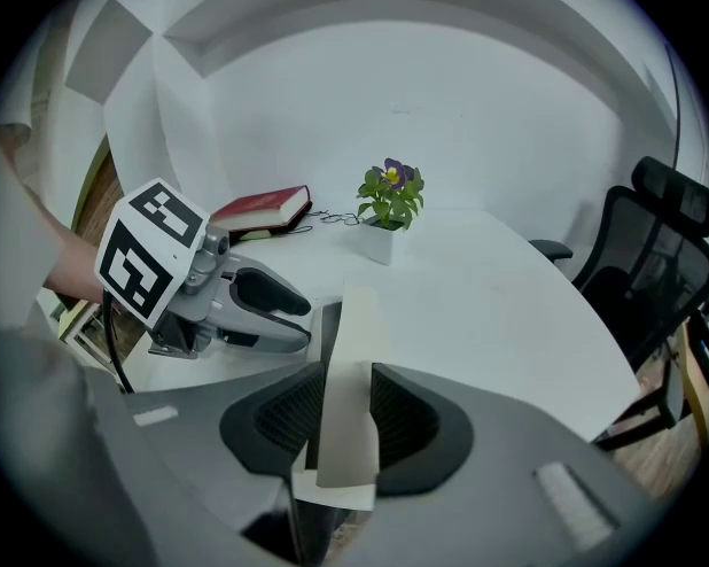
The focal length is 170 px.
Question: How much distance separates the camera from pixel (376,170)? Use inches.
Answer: Approximately 9.3 inches.

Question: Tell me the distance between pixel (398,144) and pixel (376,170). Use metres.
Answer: They're about 0.270 metres apart.

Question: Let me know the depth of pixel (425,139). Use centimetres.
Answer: Roughly 37.0 centimetres from the viewpoint.

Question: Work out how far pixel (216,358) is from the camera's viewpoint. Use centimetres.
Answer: Depth: 17.1 centimetres.

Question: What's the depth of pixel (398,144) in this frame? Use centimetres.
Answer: That's 38.8 centimetres.

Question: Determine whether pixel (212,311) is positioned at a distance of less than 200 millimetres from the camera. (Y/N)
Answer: Y

